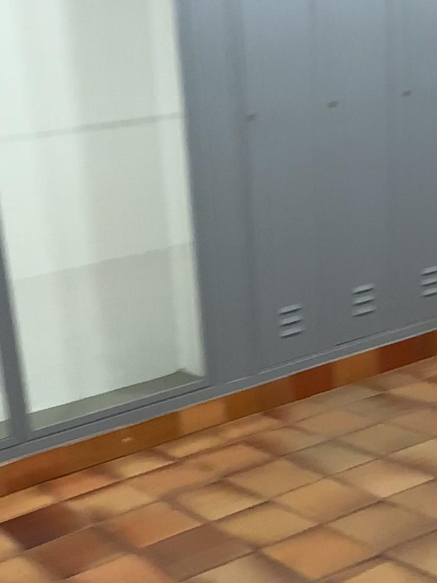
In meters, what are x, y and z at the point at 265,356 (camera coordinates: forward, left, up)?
(4.07, -0.19, -0.27)

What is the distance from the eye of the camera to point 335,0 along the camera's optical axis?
401 centimetres

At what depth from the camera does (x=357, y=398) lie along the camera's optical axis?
3.99 m

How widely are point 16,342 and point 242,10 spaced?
149 cm

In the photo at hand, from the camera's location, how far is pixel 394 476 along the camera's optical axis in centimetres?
323

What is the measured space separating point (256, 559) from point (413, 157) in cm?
225

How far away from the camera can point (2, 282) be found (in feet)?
11.6

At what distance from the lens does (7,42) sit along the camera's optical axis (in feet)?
11.8

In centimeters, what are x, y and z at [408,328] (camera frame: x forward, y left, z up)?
(451, -86, -17)

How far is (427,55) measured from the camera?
4.36 m

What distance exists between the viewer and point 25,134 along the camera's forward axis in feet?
12.1

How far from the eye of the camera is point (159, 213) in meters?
4.04

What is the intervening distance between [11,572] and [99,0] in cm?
216

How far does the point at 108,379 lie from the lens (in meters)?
3.97

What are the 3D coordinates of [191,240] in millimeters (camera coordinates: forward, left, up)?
(3739, 102, 189)
